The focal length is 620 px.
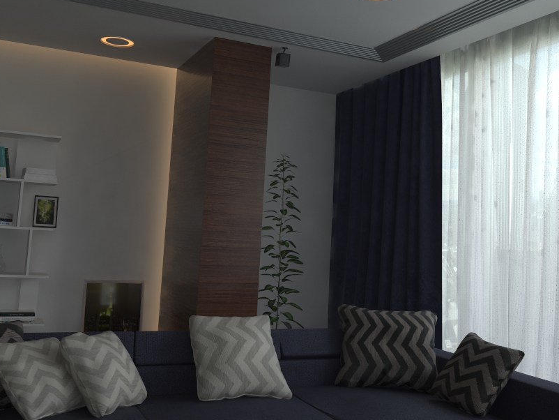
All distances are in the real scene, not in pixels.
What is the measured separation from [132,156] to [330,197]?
1.92m

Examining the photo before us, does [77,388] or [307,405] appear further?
[307,405]

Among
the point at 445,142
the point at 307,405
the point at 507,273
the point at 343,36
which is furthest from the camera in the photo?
the point at 445,142

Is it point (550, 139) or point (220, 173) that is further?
point (220, 173)

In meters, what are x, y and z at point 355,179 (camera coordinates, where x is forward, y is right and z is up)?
(5.60, 0.69, 0.28)

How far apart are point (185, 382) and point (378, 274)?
242cm

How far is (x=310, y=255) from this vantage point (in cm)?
587

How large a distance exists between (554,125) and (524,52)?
56 cm

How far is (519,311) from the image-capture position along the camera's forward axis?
393 centimetres

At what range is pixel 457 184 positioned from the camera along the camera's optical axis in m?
4.51

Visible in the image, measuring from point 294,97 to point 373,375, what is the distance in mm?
3105

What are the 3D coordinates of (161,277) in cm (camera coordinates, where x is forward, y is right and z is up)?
(540, -103, -58)

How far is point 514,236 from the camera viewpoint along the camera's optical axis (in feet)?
13.0

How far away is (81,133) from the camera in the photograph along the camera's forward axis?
513 cm

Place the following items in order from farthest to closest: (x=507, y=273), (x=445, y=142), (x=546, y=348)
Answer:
(x=445, y=142)
(x=507, y=273)
(x=546, y=348)

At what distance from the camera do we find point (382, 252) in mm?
5087

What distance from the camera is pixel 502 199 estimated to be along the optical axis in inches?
161

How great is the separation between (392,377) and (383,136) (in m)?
2.39

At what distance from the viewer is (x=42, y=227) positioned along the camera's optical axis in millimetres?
4945

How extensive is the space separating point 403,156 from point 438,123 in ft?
1.46

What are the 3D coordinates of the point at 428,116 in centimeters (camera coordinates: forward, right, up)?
(474, 115, 72)

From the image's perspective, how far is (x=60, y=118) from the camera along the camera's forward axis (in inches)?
199
